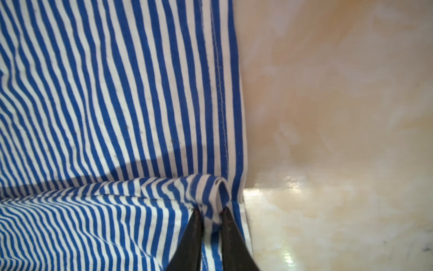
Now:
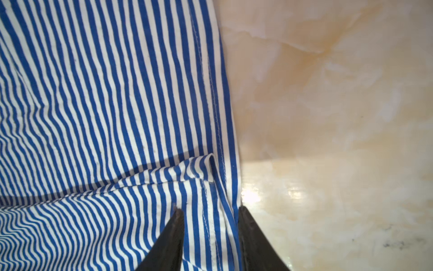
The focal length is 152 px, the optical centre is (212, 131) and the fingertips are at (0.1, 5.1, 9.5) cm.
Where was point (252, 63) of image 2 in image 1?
[271, 9]
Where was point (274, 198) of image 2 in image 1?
[289, 192]
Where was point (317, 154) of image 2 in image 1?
[350, 135]
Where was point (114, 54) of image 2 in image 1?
[86, 1]
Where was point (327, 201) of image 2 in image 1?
[357, 195]
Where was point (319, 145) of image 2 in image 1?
[354, 123]
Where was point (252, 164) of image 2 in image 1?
[263, 148]
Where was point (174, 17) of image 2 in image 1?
out of view
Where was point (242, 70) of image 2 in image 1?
[257, 20]
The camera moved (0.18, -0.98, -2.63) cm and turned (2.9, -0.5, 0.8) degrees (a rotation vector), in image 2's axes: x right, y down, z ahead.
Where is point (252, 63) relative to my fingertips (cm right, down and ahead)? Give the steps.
Match in image 1: (271, 9)
Lens distortion: small
Without the rotation = (271, 9) rotated by (-2.9, 0.5, -0.8) degrees = (269, 20)
Parallax in y = 20 - 63 = -43 px
Pixels from centre = 20 - 131 = -111 px
Depth = (focal length × move down - pixels from centre × move ahead) / parallax = (152 × (-0.98) - (-111) × (-2.63)) / (-43) = (-148.96 - 291.93) / (-43) = -440.89 / (-43) = 10.3 cm
Right of the camera ≈ 2.8 cm
Down from the camera ≈ -4.3 cm
Offset = (right, down, depth) - fingertips = (2.8, -4.3, 10.3) - (0.1, 5.1, 9.5) = (2.7, -9.4, 0.8) cm
Between the fingers? no
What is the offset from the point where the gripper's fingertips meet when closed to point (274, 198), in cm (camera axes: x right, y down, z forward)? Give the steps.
Match in image 1: (289, 192)
Lens distortion: small
Without the rotation = (289, 192) rotated by (-2.9, 0.5, -0.8) degrees = (293, 200)
Parallax in x = 293 - 274 = 19 px
Pixels from centre = 293 - 212 = 81 px
Depth = (focal length × move right - pixels from centre × move ahead) / parallax = (152 × 0.18 - 81 × (-2.63)) / 19 = (27.36 - (-213.03)) / 19 = 240.39 / 19 = 12.7 cm
Right of the camera ≈ 5.2 cm
Down from the camera ≈ 5.2 cm
Offset = (right, down, depth) - fingertips = (5.2, 5.2, 12.7) - (0.1, 5.1, 9.5) = (5.1, 0.1, 3.2) cm
Between the fingers? no
